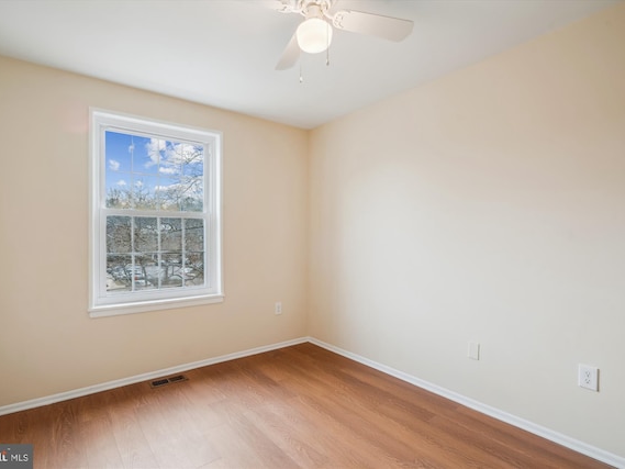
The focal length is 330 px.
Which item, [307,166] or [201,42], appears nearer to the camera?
[201,42]

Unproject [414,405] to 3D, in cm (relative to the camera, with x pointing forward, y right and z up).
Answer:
(241, 73, -123)

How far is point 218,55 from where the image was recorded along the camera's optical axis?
2265 millimetres

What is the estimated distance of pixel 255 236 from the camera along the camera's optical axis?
3491mm

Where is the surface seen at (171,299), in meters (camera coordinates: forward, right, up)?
(2.97, -1.25, -0.58)

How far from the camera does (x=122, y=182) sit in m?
2.81

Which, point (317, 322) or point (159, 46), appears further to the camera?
point (317, 322)

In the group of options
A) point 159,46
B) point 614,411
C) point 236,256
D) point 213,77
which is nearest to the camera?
point 614,411

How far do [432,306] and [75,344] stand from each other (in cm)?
275

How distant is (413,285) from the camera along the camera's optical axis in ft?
9.21

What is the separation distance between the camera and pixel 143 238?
2.89 m

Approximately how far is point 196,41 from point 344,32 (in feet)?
3.05

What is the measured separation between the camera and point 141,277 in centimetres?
289

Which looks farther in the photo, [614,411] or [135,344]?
[135,344]

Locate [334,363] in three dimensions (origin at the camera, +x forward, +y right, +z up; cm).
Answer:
(323, 21, -124)

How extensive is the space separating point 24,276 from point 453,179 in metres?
3.16

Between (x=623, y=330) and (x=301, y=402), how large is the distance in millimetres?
1992

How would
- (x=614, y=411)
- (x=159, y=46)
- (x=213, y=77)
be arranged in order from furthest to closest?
(x=213, y=77) > (x=159, y=46) > (x=614, y=411)

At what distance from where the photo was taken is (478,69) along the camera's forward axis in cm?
239

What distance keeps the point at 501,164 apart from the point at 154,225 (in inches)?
110

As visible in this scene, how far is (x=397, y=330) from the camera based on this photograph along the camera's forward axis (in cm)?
293

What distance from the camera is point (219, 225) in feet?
10.7

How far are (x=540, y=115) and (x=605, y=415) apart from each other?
175 cm
